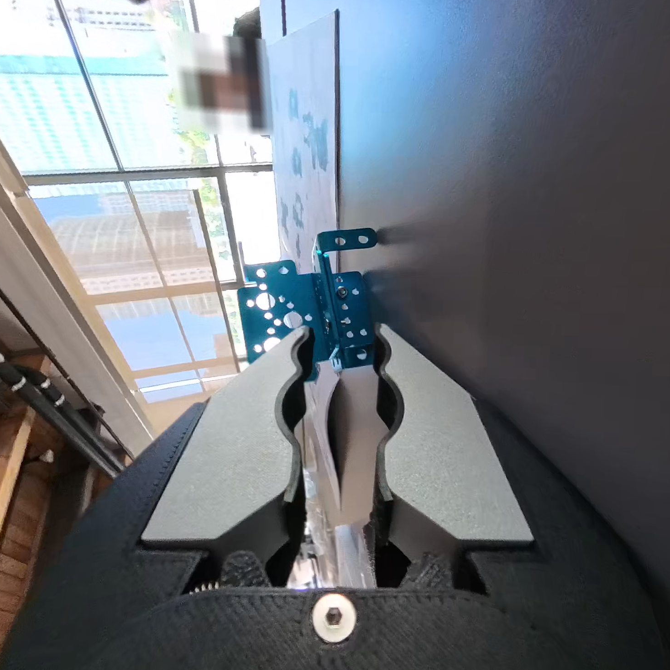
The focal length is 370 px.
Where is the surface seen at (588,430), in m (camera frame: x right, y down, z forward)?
(0.047, 0.018, 0.065)

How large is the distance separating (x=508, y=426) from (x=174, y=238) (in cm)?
404.3

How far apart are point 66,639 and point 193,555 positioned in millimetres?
18

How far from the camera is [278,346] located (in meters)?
0.120

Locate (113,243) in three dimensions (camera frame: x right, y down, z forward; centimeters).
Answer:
(-205.4, -81.8, 356.5)

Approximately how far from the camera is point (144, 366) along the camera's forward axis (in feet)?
15.193

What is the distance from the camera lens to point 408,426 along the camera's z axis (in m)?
0.085

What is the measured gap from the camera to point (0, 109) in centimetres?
275.6

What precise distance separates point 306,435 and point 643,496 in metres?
0.623

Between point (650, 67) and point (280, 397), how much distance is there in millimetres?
89

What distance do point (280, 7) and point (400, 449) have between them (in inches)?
14.05

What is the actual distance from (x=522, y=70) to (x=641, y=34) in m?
0.024

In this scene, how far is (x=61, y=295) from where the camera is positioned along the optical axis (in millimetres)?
3446

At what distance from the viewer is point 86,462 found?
3991 millimetres

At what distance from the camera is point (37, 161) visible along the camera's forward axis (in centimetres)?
300.5

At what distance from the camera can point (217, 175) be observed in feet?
11.108

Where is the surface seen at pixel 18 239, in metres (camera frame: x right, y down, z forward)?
(-2.481, -0.724, 3.040)

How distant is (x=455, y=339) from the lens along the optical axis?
0.107 metres
